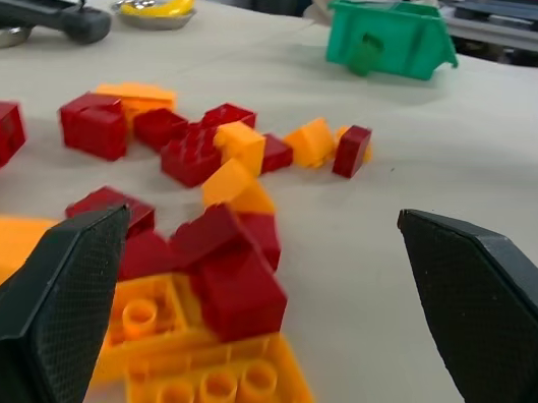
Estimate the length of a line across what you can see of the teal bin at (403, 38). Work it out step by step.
True size: about 15.4 cm
Edges: (330, 33), (451, 42)
Size in pixels = sqrt((451 - 330)^2 + (42 - 33)^2) = 121 px
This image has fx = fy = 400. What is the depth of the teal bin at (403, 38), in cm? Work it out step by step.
Depth = focal length * true size / size in pixels = 400 * 15.4 / 121 = 50.9 cm
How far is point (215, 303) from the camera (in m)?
0.153
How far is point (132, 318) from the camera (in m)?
0.153
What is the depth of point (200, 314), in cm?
15.9
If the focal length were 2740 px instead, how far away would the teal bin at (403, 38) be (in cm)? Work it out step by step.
Depth = focal length * true size / size in pixels = 2740 * 15.4 / 121 = 348.7 cm
